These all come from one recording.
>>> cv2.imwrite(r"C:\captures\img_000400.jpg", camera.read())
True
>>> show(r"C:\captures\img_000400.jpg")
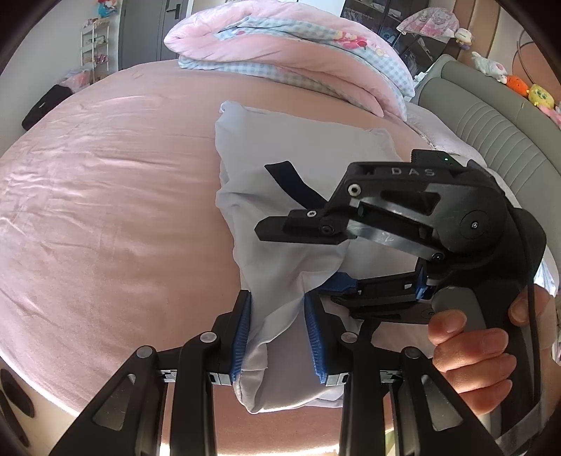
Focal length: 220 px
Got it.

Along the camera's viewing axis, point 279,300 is 12 centimetres out.
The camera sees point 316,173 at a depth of 25 centimetres.
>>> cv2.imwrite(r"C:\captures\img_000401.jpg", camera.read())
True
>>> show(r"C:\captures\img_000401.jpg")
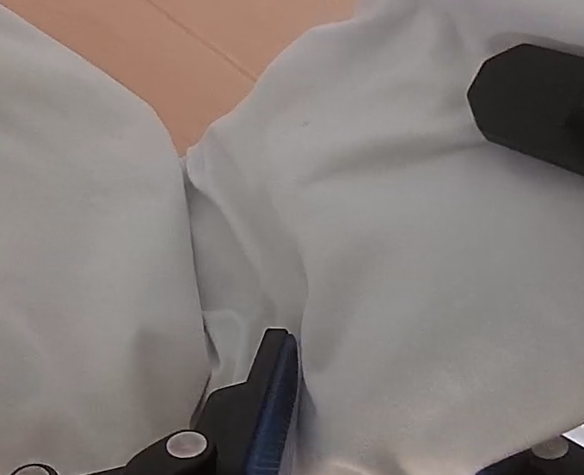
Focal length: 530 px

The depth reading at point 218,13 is 31 centimetres.
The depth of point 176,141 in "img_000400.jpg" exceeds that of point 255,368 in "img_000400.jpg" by 16 centimetres.
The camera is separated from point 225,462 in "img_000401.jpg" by 8 centimetres.
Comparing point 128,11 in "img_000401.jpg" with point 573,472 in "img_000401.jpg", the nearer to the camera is point 573,472 in "img_000401.jpg".
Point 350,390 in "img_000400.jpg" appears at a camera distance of 5 centimetres.
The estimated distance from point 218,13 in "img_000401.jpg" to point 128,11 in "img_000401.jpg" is 8 centimetres.
